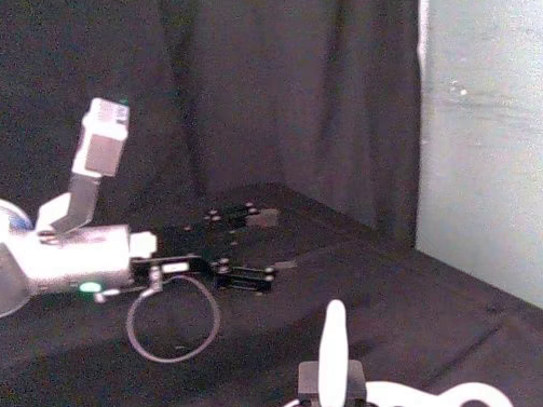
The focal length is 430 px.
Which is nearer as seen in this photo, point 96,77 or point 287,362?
point 287,362

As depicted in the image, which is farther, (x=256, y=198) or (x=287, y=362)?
(x=256, y=198)

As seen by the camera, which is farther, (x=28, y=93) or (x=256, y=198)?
(x=256, y=198)

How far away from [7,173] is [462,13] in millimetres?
878

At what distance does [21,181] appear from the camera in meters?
0.786

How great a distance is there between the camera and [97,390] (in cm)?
42.5

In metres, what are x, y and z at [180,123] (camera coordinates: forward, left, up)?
(0.846, 0.175, 0.155)

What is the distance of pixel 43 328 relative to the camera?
52.8 centimetres

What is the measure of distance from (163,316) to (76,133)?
43.1 centimetres

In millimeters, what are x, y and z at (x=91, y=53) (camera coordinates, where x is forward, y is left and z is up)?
(749, 305, 255)

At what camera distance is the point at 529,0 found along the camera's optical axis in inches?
26.71

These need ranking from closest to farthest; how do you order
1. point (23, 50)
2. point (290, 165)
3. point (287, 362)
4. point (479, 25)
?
point (287, 362), point (23, 50), point (479, 25), point (290, 165)

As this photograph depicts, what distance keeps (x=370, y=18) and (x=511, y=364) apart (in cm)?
69.1

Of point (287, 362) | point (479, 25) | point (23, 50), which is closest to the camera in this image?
point (287, 362)

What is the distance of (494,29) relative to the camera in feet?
2.428

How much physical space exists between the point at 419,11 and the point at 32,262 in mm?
811

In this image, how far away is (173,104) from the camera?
2.707ft

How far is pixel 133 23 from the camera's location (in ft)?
2.471

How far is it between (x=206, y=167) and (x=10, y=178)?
35.2 cm

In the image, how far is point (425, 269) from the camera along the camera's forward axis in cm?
56.7

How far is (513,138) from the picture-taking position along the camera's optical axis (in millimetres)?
758

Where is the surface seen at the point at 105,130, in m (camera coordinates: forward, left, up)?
(0.306, 0.116, 0.051)

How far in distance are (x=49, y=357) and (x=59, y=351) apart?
0.012 m
